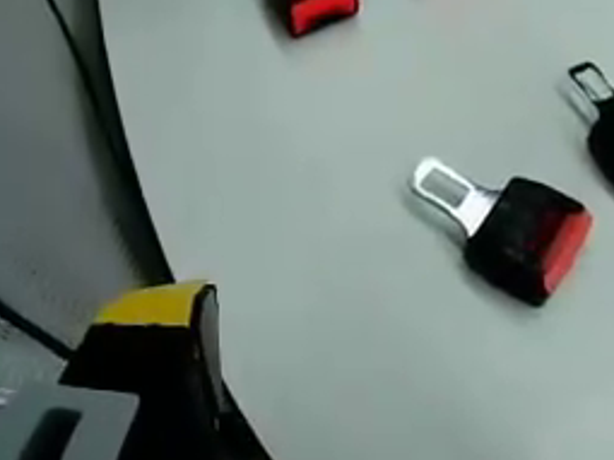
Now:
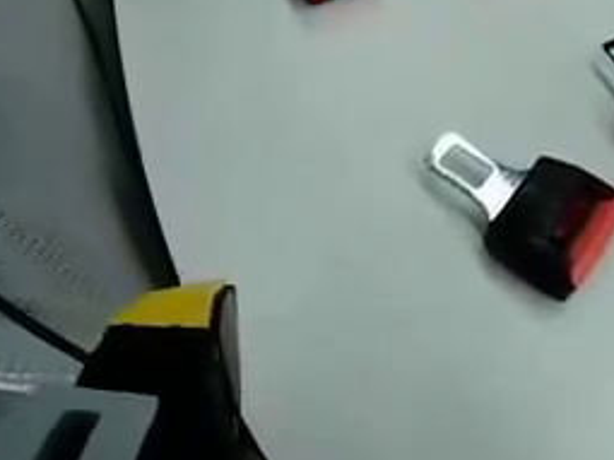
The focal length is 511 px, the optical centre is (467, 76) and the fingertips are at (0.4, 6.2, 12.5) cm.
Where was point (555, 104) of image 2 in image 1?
[524, 126]
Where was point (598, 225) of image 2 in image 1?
[566, 238]
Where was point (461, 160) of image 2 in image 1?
[440, 182]
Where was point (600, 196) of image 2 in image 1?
[568, 211]
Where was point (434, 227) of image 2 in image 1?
[416, 245]
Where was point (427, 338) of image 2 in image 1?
[417, 344]
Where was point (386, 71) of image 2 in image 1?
[367, 100]
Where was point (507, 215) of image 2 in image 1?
[484, 231]
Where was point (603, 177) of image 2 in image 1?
[570, 193]
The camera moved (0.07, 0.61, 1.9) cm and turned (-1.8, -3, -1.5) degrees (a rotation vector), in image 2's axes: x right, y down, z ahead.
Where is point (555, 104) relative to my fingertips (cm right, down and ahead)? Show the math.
Match in image 1: (524, 126)
Lens distortion: small
Corrected for the turn = (524, 126) rotated by (1.8, 3, 1.5) degrees = (550, 112)
Parallax in y = 112 − 104 = 8 px, too small to triangulate
Estimated depth ≈ 27.0 cm
Right of the camera = (x − centre x) × depth / focal length = (555 − 467) × 27.0 / 511 = 4.6 cm
Down from the camera = (y − centre y) × depth / focal length = (104 − 76) × 27.0 / 511 = 1.5 cm
Offset = (right, down, depth) − fingertips = (4.6, 1.5, 27.0) − (0.4, 6.2, 12.5) = (4.2, -4.7, 14.5) cm
If I closed now, would that point be between the fingertips? no
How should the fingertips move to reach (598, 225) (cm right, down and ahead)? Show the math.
Match in image 1: (566, 238)
Lens distortion: small
Corrected for the turn = (566, 238) rotated by (1.8, 3, 1.5) degrees = (589, 225)
Parallax in x = 589 − 598 = -9 px, too small to triangulate
Estimated depth ≈ 20.6 cm
Right of the camera ≈ 5.6 cm
Down from the camera ≈ 6.3 cm
Offset = (right, down, depth) − fingertips = (5.6, 6.3, 20.6) − (0.4, 6.2, 12.5) = (5.2, 0.1, 8.1) cm
If I closed now, would that point be between the fingertips? no
